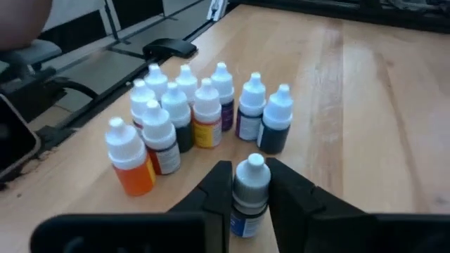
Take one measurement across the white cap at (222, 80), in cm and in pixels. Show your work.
Physical span: about 2.5 cm
Opposite edges: (216, 66), (231, 101)
Apparent span = sqrt((231 - 216)^2 + (101 - 66)^2) = 38 px
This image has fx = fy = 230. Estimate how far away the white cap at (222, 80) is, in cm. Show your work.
Depth = focal length * physical span / apparent span = 230 * 2.5 / 38 = 15.1 cm
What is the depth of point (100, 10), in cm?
200.5
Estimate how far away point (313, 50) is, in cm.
28.5
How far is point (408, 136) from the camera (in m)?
0.175
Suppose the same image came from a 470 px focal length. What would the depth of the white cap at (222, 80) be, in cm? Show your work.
Depth = focal length * physical span / apparent span = 470 * 2.5 / 38 = 30.9 cm
